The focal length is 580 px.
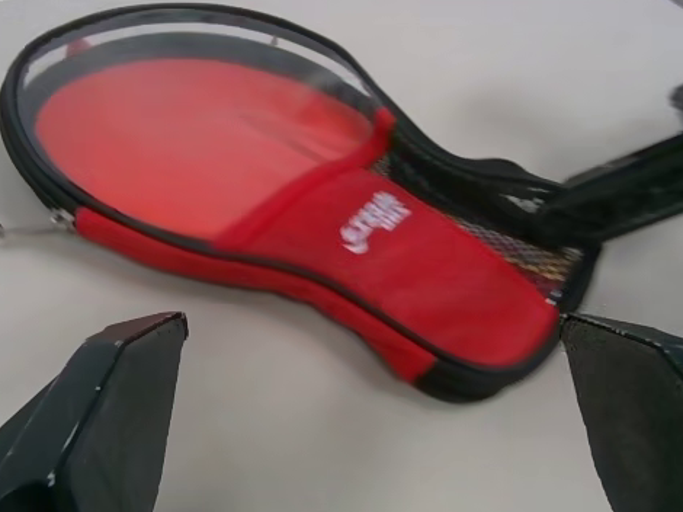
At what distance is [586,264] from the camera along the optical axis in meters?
0.240

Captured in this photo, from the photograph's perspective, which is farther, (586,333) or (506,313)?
(506,313)

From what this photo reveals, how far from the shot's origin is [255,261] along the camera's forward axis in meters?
0.203

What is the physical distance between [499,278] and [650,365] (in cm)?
15.1

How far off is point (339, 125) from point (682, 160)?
0.145m

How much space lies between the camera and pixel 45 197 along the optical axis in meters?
0.209

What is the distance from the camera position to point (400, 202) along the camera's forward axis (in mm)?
244

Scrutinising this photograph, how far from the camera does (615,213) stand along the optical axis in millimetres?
220

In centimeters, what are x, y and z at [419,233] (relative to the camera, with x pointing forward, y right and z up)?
(23.4, 3.1, 0.9)

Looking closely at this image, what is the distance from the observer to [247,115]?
27.5 centimetres

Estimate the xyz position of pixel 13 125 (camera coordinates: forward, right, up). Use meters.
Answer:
(0.220, -0.127, 0.051)

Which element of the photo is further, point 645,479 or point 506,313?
point 506,313

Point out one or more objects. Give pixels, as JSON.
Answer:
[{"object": "table tennis paddle", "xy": [175, 128]}]

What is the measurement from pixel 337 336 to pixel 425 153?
0.315 feet

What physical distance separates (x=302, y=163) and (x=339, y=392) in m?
0.107

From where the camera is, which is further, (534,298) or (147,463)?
(534,298)

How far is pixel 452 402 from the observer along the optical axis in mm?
201

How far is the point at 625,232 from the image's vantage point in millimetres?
223
